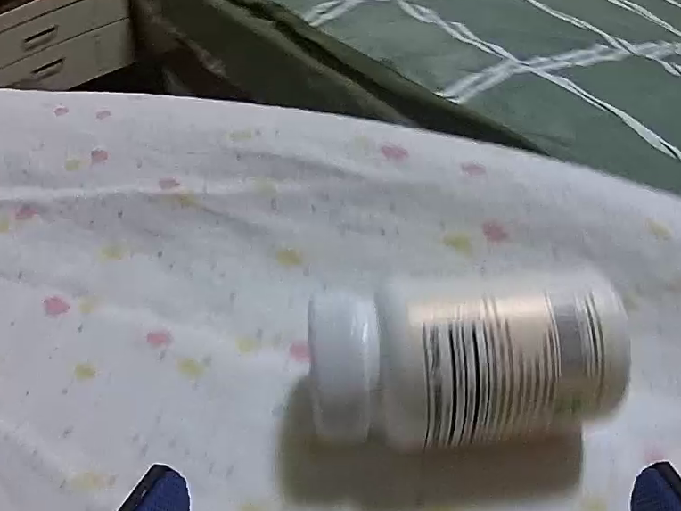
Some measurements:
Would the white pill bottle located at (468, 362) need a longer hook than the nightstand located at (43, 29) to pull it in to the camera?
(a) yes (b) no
(b)
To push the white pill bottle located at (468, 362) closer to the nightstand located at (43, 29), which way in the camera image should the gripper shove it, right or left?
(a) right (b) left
(b)
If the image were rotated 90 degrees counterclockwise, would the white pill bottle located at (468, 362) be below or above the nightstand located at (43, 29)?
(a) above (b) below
(a)
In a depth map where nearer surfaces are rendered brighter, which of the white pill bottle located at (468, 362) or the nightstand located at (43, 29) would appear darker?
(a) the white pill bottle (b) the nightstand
(b)
